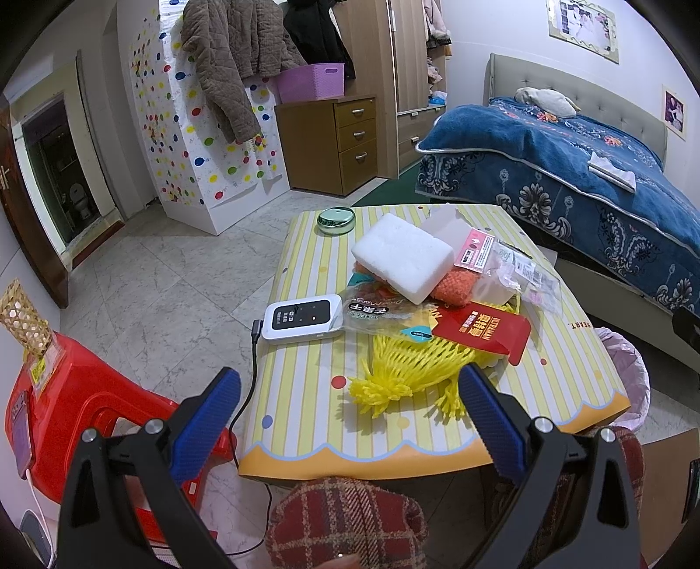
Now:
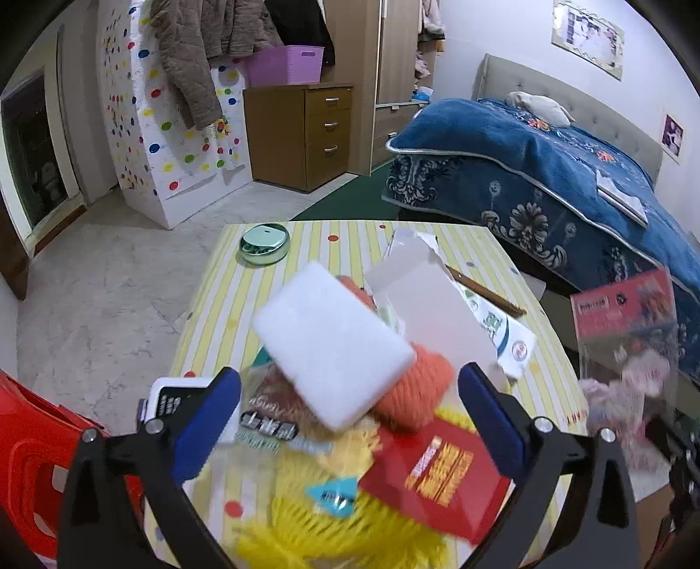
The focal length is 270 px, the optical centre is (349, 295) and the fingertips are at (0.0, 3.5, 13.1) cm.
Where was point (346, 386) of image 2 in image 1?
[418, 270]
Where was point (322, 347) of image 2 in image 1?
[401, 253]
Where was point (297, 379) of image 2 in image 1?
[388, 272]
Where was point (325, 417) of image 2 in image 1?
[407, 289]
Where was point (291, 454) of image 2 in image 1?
[386, 319]
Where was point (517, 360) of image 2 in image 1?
[523, 274]
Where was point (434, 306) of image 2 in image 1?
[462, 243]
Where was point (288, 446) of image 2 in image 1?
[384, 316]
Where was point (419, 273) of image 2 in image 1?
[450, 225]
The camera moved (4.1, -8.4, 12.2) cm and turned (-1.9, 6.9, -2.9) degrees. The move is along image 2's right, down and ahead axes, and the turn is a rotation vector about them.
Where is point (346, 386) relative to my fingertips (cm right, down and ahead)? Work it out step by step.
Same point in image 1: (418, 270)
Lens distortion: small
With the camera's turn undone = (418, 270) rotated by (1.9, -6.9, 2.9) degrees = (386, 264)
Parallax in y = 264 - 386 = -122 px
Pixels from centre = 264 - 295 = -31 px
Depth = (focal length * move down - pixels from centre * move ahead) / parallax = (270 * (-8.4) - (-31) * 12.2) / (-122) = (-2268 - (-378.2)) / (-122) = -1889.8 / (-122) = 15.5 cm
Right of the camera: about -0.1 cm
Down from the camera: about 5.4 cm
Offset = (right, down, depth) - fingertips = (-0.1, 5.4, 15.5) - (0.0, 3.5, 13.1) = (-0.1, 1.9, 2.4) cm
Is that point where the fingertips would close? no
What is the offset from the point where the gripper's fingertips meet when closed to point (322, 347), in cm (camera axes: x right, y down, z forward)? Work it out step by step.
Same point in image 1: (401, 253)
Lens distortion: small
With the camera's turn undone = (401, 253) rotated by (1.9, -6.9, 2.9) degrees = (370, 246)
Parallax in y = 246 - 347 = -101 px
Pixels from centre = 246 - 295 = -49 px
Depth = (focal length * move down - pixels from centre * move ahead) / parallax = (270 * (-8.4) - (-49) * 12.2) / (-101) = (-2268 - (-597.8)) / (-101) = -1670.2 / (-101) = 16.5 cm
Right of the camera = (x - centre x) * depth / focal length = (322 - 349) * 16.5 / 270 = -1.6 cm
Down from the camera = (y - centre y) * depth / focal length = (347 - 295) * 16.5 / 270 = 3.2 cm
Offset = (right, down, depth) - fingertips = (-1.6, 3.2, 16.5) - (0.0, 3.5, 13.1) = (-1.6, -0.3, 3.4) cm
Is that point where the fingertips would close? no
